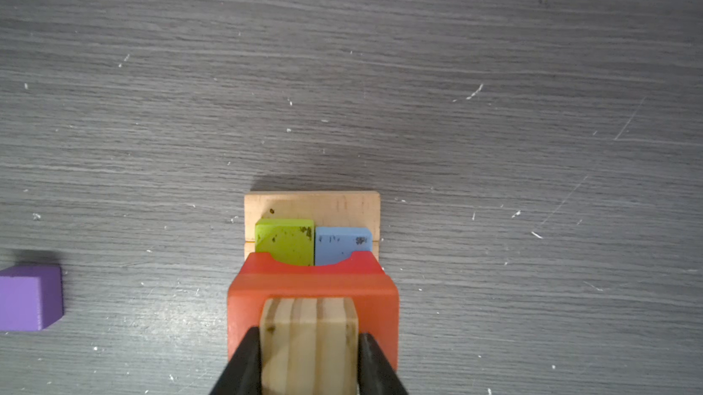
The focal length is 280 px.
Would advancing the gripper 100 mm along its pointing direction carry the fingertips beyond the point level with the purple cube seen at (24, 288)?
yes
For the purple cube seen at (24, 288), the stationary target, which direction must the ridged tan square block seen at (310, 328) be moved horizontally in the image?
left
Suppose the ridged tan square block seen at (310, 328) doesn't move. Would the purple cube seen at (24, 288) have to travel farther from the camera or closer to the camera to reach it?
closer
